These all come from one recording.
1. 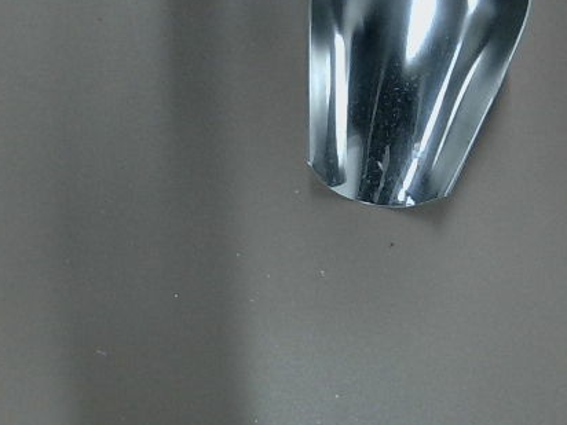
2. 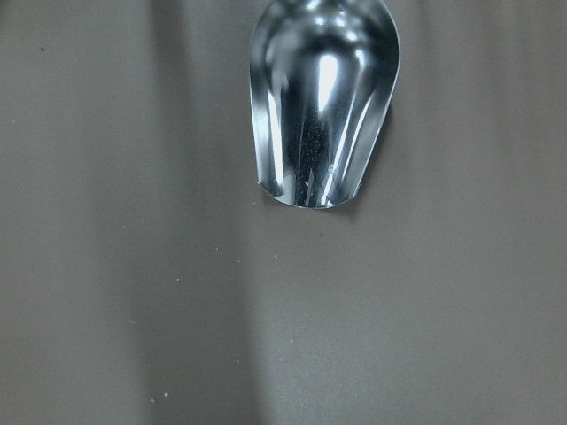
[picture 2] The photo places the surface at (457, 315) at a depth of 0.300 metres.
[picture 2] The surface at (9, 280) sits 0.310 metres from the camera.
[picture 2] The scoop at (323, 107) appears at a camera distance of 0.282 metres.
